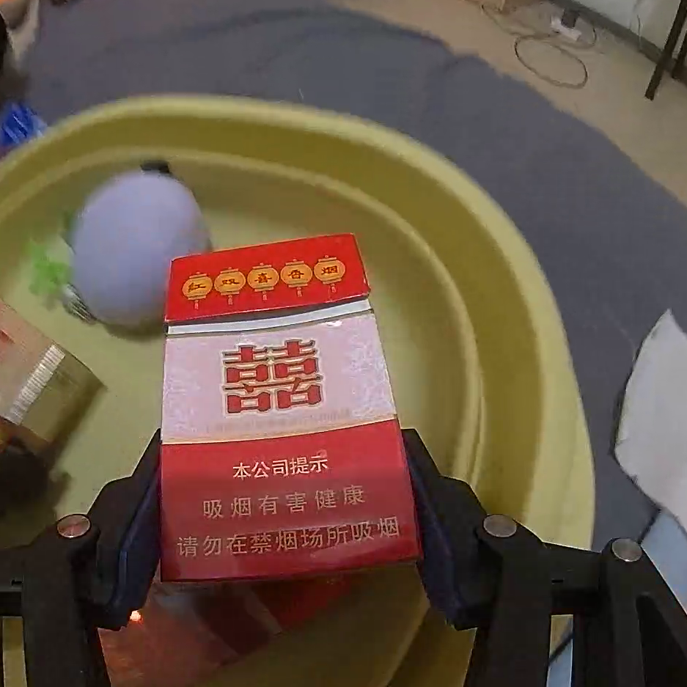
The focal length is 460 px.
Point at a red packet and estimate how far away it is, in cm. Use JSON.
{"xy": [286, 475], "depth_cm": 9.4}
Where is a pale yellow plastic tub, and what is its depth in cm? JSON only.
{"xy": [441, 322], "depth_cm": 16.8}
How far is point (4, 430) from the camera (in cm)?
13.4
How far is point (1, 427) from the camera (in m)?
0.133
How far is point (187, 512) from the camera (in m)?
0.091
